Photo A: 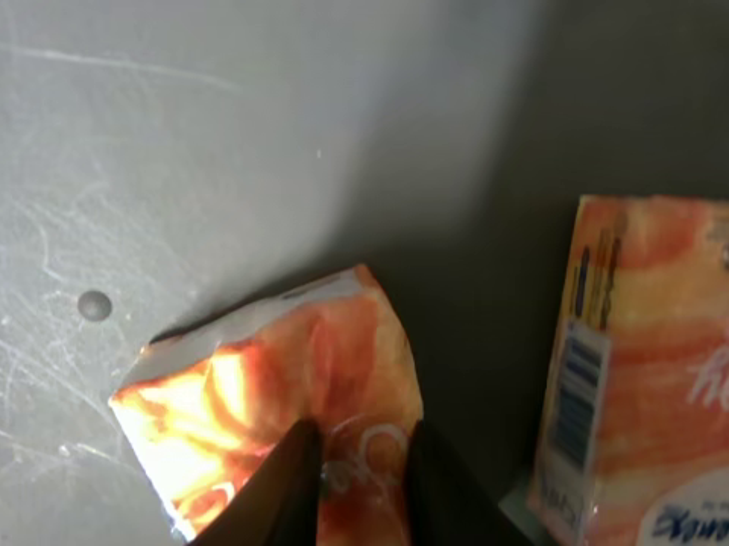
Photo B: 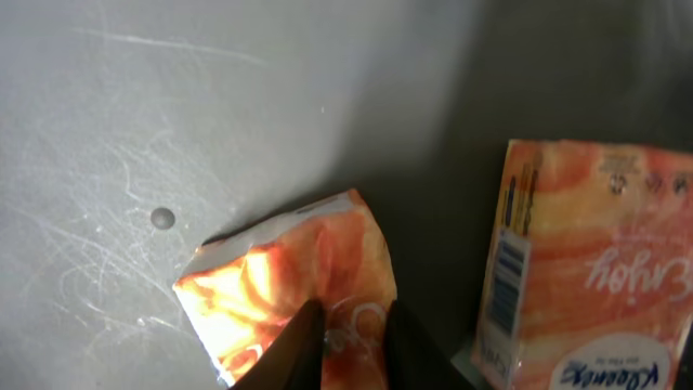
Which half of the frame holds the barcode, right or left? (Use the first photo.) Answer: right
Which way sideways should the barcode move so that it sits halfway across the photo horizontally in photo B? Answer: left
